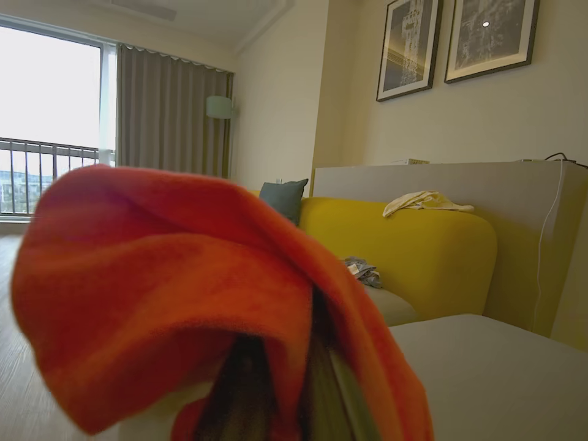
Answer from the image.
more distant: the yellow sofa at pixel (396, 257) or the spot at pixel (316, 110) ... spot at pixel (316, 110)
more distant: the spot at pixel (577, 265) or the spot at pixel (33, 126) ... spot at pixel (33, 126)
more distant: the spot at pixel (538, 329) or the spot at pixel (218, 151) ... spot at pixel (218, 151)
more distant: the spot at pixel (582, 343) or the spot at pixel (475, 335) ... spot at pixel (582, 343)
the yellow sofa at pixel (396, 257) ↔ the spot at pixel (475, 335) distance (centimeters) ... 38
est. distance the spot at pixel (577, 265) to the spot at pixel (33, 126) (centimeters) ... 412
distance the spot at pixel (582, 343) to the spot at pixel (218, 151) (centimeters) ... 342
